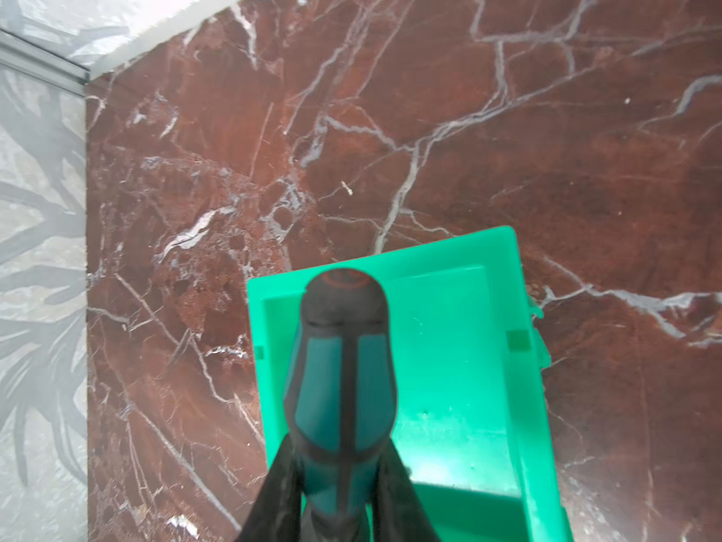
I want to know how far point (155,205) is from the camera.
roughly 31 cm

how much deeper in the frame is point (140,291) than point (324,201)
roughly 10 cm

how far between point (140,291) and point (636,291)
roughly 42 cm

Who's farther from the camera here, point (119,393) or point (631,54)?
point (119,393)

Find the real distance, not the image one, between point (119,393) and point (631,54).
roughly 52 cm

